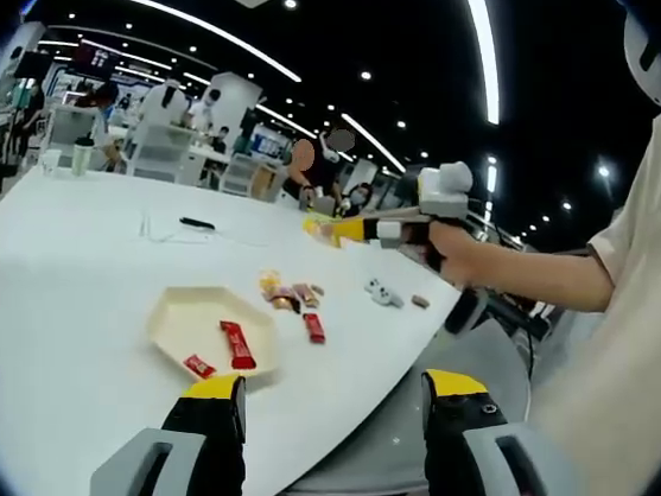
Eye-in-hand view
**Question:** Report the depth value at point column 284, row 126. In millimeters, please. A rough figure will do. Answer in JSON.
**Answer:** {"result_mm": 5153}

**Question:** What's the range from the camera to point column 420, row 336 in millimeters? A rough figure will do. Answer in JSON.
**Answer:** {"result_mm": 703}

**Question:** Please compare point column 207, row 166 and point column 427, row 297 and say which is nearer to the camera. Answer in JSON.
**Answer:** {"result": "point column 427, row 297"}

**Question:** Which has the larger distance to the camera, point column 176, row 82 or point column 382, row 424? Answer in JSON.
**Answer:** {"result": "point column 176, row 82"}

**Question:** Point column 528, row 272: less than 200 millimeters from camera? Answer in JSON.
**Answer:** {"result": false}

